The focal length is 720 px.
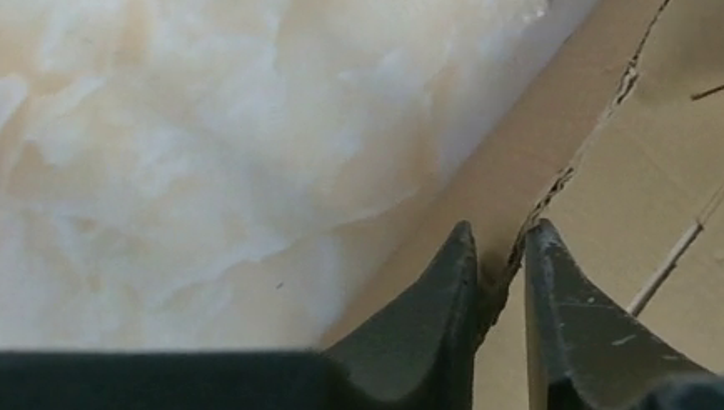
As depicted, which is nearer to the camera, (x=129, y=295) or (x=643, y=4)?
(x=643, y=4)

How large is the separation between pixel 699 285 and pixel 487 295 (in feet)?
0.33

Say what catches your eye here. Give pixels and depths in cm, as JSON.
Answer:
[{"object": "table", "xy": [204, 44], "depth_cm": 19.0}]

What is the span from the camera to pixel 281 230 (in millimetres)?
196

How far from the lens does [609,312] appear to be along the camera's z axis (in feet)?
0.31

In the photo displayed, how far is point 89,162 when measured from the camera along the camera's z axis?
19.3 cm

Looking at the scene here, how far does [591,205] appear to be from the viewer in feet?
0.64

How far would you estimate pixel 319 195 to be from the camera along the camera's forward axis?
0.20 meters

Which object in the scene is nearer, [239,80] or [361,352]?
[361,352]

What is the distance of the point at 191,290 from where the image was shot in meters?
0.20

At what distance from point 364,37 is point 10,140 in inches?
3.48

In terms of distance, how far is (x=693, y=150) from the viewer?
0.20 m

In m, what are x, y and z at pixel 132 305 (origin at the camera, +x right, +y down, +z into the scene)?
(-0.056, 0.025, 0.197)

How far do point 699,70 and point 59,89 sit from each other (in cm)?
16.9

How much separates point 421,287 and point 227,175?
0.10m

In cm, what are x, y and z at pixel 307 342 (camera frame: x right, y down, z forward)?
(-1.3, 3.6, 20.0)

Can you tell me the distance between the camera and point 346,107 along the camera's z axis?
0.19m

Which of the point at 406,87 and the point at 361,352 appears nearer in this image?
the point at 361,352
